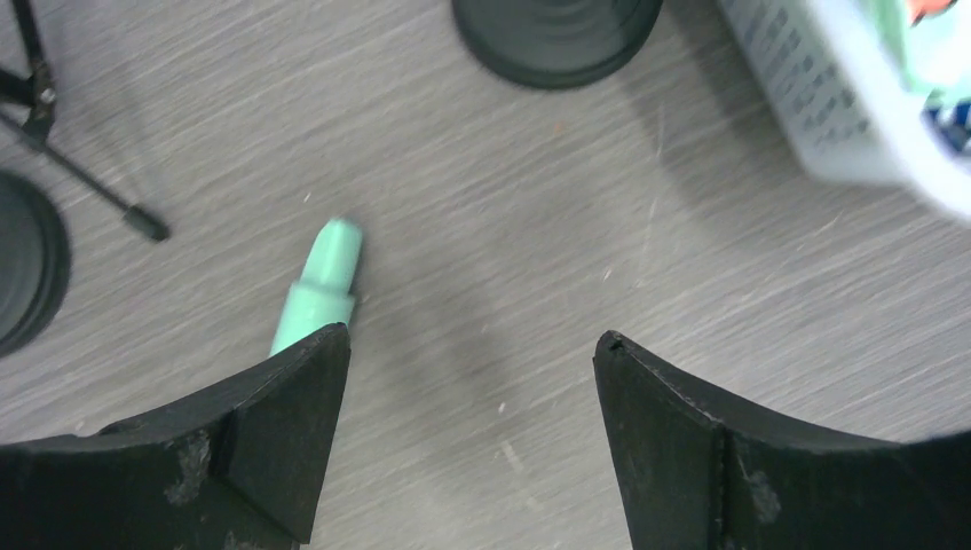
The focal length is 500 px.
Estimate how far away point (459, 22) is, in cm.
26.0
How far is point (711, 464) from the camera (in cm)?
7.6
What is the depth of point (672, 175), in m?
0.26
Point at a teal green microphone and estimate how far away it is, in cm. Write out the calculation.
Location: (318, 306)
Edges: (295, 283), (354, 302)
Apparent size = √((354 − 295)² + (302 − 283)²) = 62 px
Actual size ≈ 2.9 cm
Depth = focal length × actual size ÷ apparent size = 500 × 2.9 ÷ 62 = 23.4 cm
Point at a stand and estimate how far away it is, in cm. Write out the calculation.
Location: (551, 42)
Edges: (466, 44), (642, 44)
Apparent size = 642 − 466 = 176 px
Actual size ≈ 9.0 cm
Depth = focal length × actual size ÷ apparent size = 500 × 9.0 ÷ 176 = 25.6 cm
